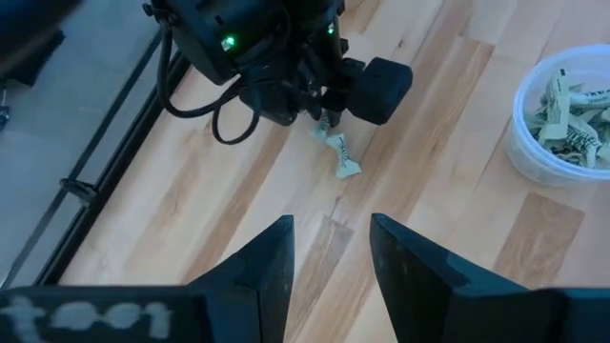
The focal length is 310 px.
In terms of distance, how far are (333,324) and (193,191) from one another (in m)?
0.250

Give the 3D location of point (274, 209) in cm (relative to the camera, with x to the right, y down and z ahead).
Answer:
(-4.0, 4.2, 37.9)

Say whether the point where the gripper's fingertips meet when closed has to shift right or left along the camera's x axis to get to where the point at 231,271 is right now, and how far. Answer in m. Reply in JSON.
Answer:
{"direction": "left", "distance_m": 0.026}

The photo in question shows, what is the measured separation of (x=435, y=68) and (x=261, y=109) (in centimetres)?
22.4

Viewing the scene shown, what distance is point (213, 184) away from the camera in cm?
41.7

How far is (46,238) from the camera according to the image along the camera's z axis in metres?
1.717

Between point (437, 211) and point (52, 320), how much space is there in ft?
1.080

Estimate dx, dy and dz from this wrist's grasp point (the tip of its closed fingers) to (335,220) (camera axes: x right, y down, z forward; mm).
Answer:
(22, 33, 241)

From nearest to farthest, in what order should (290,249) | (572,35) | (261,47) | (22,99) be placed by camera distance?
(290,249) → (261,47) → (572,35) → (22,99)

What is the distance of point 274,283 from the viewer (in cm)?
7.1

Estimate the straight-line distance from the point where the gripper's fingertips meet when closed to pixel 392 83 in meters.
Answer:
0.197

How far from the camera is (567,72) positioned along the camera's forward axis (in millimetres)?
251

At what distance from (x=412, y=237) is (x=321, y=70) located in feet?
0.736

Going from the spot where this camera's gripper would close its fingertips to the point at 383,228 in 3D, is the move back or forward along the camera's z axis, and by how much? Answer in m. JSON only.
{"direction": "back", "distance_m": 0.018}

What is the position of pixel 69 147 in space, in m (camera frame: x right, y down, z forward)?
(-1.435, -0.167, 1.842)

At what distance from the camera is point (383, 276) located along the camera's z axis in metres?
0.093

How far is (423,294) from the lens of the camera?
2.73 inches

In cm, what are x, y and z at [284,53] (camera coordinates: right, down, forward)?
(-1.8, -9.9, 25.2)

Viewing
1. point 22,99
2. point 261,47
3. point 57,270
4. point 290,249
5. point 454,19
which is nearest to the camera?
point 290,249

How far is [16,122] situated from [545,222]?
283.5cm

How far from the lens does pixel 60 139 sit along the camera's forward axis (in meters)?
1.885

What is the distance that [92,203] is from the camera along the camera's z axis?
45.8 centimetres

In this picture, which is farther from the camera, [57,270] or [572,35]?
[57,270]

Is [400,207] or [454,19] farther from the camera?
[454,19]

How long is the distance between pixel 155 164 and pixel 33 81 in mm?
2432

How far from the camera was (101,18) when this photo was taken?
2104 mm

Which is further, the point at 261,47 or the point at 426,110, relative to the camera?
the point at 426,110
